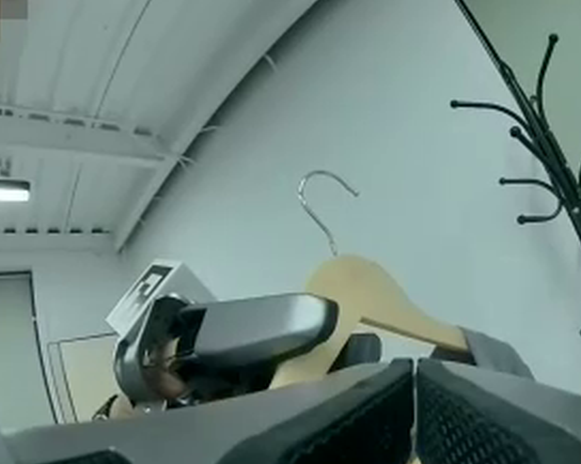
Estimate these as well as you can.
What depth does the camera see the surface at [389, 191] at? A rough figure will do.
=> Roughly 117 centimetres from the viewpoint.
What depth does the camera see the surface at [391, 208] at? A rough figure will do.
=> Roughly 117 centimetres from the viewpoint.
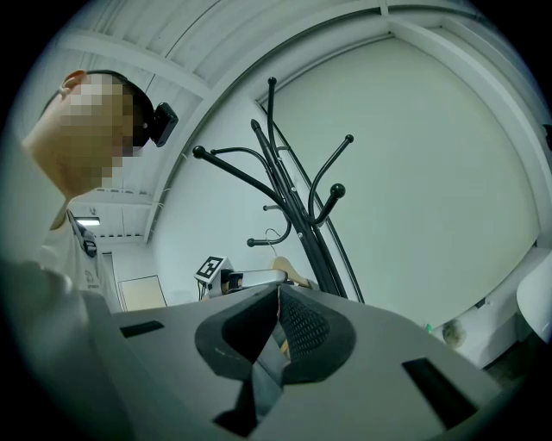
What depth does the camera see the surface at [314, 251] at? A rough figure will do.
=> Roughly 25 centimetres from the viewpoint.
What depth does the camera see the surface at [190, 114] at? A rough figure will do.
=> Roughly 94 centimetres from the viewpoint.
